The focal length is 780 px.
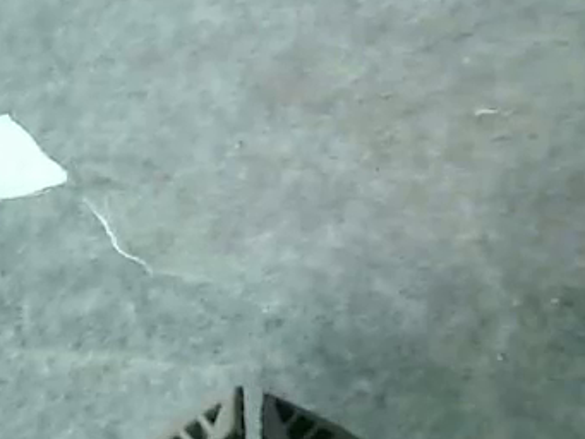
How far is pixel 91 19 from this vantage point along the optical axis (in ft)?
0.58

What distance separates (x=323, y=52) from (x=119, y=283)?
6.5 cm

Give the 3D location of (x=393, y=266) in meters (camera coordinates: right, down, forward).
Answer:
(0.021, 0.010, 0.159)

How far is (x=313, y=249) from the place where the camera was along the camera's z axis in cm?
16.1

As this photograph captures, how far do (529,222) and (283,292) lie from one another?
5.2 cm

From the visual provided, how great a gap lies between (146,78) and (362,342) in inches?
2.88

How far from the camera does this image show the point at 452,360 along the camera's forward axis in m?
0.15

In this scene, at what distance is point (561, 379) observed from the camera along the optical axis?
0.15 m

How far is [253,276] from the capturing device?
0.16 m

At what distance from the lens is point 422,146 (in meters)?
0.16

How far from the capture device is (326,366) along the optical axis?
0.512 feet

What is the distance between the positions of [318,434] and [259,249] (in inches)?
2.21

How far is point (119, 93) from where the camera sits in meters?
0.17

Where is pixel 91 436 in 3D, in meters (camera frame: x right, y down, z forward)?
(-0.041, 0.044, 0.158)

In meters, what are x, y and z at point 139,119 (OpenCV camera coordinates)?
(-0.033, -0.021, 0.170)

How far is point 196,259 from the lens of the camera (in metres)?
0.16

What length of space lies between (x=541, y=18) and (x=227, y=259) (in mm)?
82

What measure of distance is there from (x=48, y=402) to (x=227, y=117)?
7.0 centimetres
